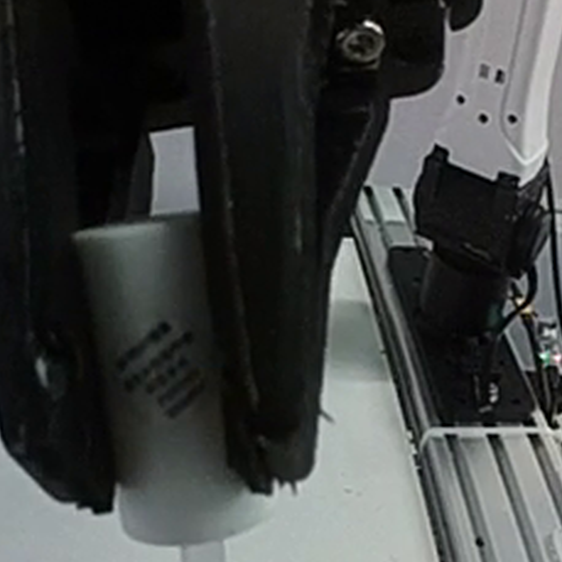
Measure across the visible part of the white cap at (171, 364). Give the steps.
True size ~ 3.0 cm
Opposite edges: (147, 222), (201, 542)
Size in the image = sqrt((201 - 147)**2 + (542 - 222)**2) = 325 px
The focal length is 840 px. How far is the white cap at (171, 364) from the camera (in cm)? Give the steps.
Distance from the camera = focal length * true size / size in the image = 840 * 3.0 / 325 = 7.8 cm
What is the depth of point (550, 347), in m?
0.578
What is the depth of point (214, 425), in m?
0.075
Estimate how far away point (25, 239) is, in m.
0.072
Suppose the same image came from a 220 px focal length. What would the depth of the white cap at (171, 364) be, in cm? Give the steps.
Distance from the camera = focal length * true size / size in the image = 220 * 3.0 / 325 = 2.0 cm
